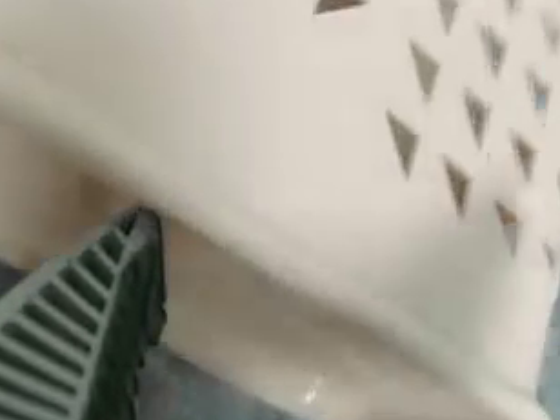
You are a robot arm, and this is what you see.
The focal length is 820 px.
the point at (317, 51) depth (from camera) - 12.9 centimetres.
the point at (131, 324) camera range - 11.2 centimetres.
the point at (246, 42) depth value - 12.0 centimetres.
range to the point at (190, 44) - 11.3 centimetres.
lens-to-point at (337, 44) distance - 13.2 centimetres.
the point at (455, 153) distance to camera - 14.8 centimetres.
